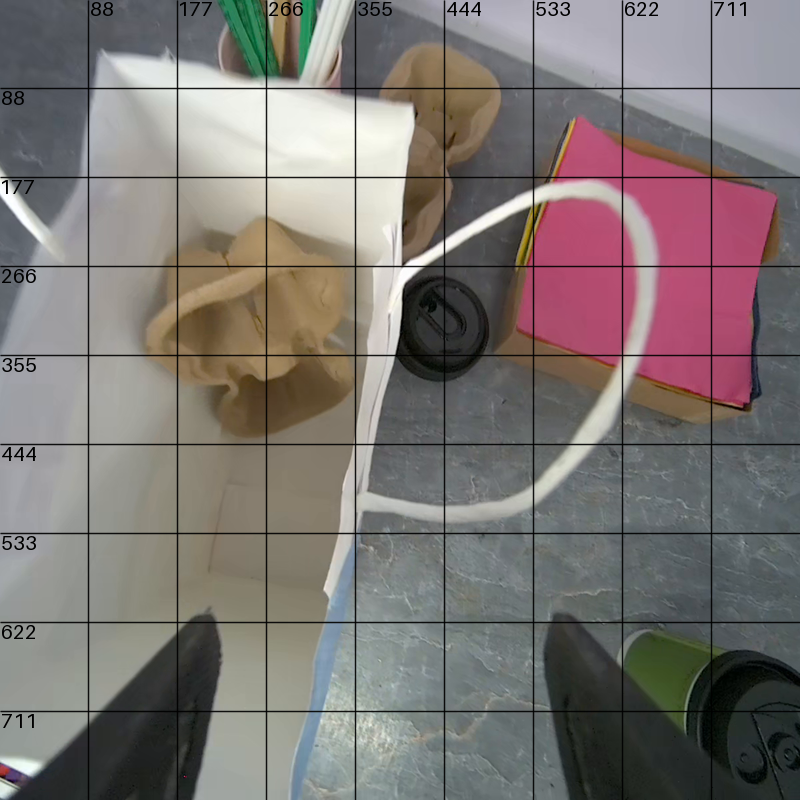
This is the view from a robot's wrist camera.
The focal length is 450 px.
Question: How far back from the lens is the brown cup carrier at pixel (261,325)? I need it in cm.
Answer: 28.5

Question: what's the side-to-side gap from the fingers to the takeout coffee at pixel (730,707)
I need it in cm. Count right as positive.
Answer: 21.0

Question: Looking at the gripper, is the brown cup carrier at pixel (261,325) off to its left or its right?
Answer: left

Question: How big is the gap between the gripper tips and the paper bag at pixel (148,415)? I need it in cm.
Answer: 19.4

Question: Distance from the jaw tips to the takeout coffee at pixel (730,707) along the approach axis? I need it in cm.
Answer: 9.3

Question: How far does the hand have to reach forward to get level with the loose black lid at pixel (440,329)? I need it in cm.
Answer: 31.2

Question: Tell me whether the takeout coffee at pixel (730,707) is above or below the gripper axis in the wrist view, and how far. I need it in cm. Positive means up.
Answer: -19.3

